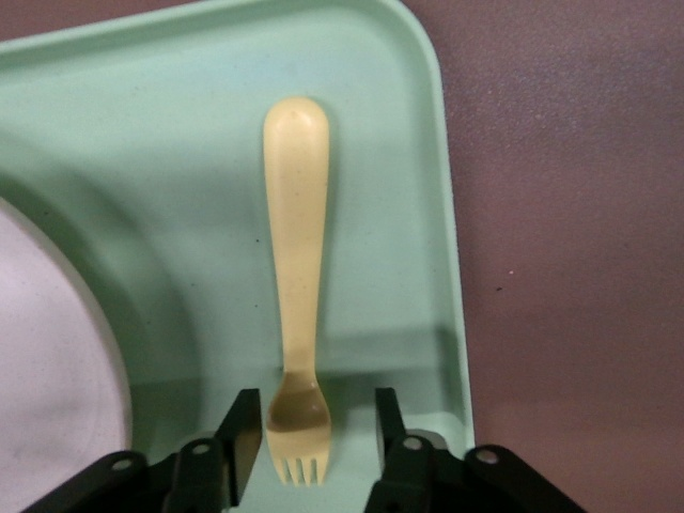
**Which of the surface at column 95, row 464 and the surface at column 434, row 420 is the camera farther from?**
Farther: the surface at column 434, row 420

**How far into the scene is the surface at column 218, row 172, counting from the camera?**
It's roughly 14.5 cm from the lens.

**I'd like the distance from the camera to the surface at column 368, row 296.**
Around 15.4 cm.

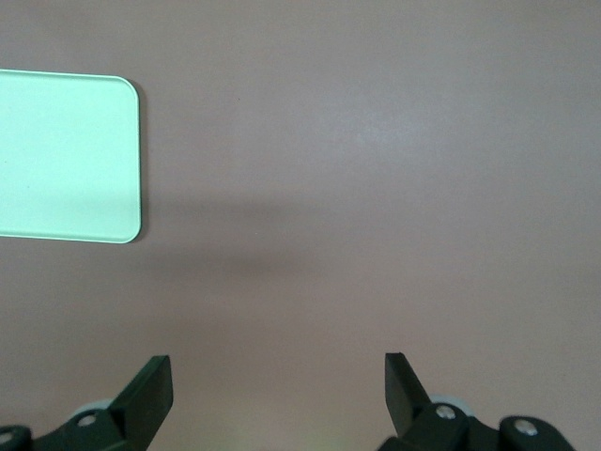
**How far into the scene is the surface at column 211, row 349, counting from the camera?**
It's roughly 64.9 cm from the lens.

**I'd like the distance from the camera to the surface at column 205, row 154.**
Around 58.4 cm.

